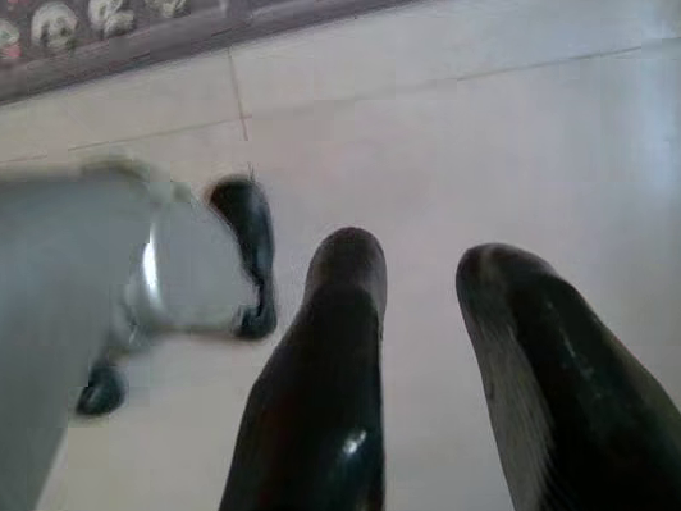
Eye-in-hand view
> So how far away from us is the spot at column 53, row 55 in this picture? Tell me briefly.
Roughly 59.5 centimeters.
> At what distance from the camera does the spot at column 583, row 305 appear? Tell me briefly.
Roughly 7.5 centimeters from the viewpoint.
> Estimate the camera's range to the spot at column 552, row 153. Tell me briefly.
Maybe 60.0 centimeters.
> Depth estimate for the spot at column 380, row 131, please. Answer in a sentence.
That's 60.4 centimeters.
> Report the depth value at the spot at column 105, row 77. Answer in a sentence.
I'd estimate 60.1 centimeters.
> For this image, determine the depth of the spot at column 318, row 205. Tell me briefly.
Roughly 62.1 centimeters from the viewpoint.
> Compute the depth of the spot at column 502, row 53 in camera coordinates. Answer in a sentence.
It's 58.2 centimeters away.
